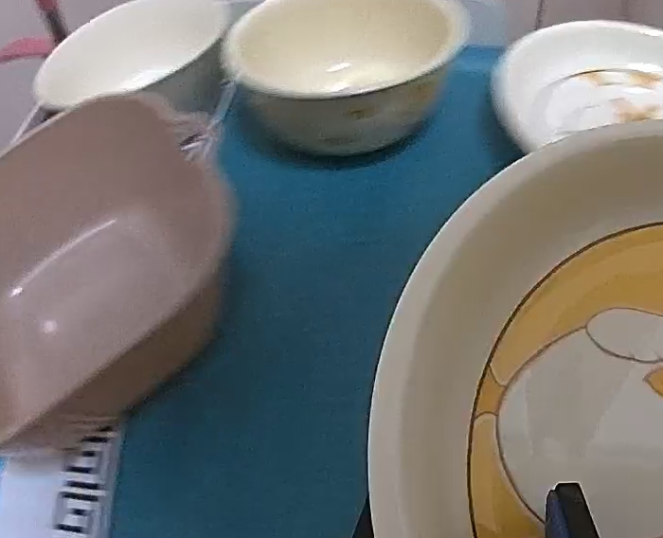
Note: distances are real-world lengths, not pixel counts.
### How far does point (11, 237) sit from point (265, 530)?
222 millimetres

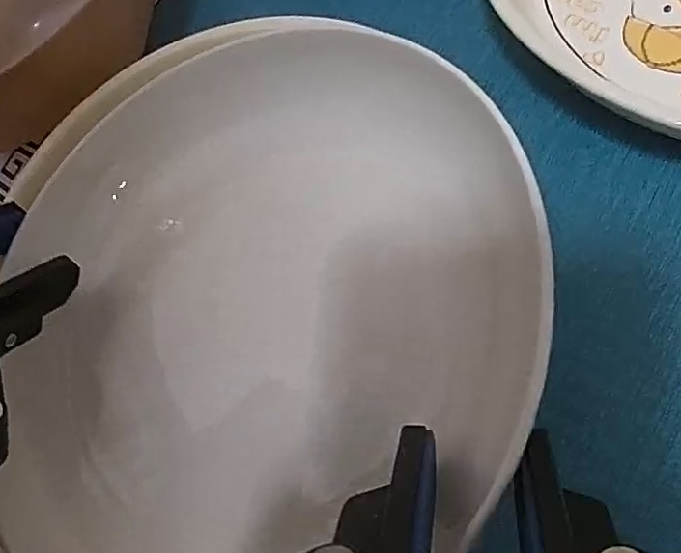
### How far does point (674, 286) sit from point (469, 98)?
78 millimetres

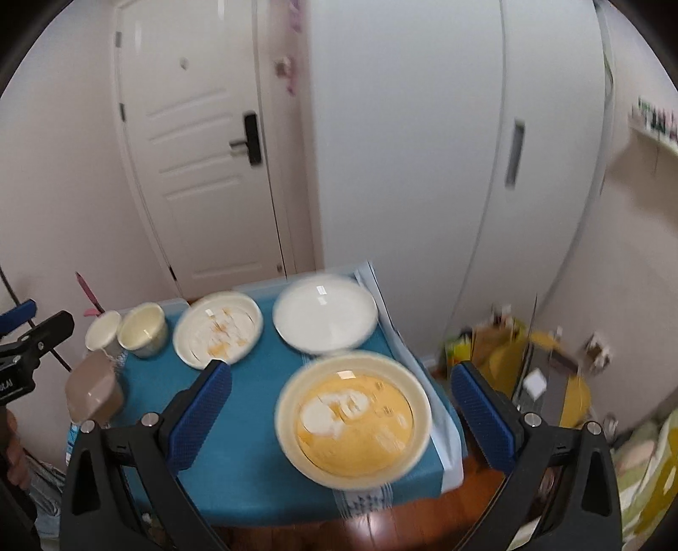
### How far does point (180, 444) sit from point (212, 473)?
319 millimetres

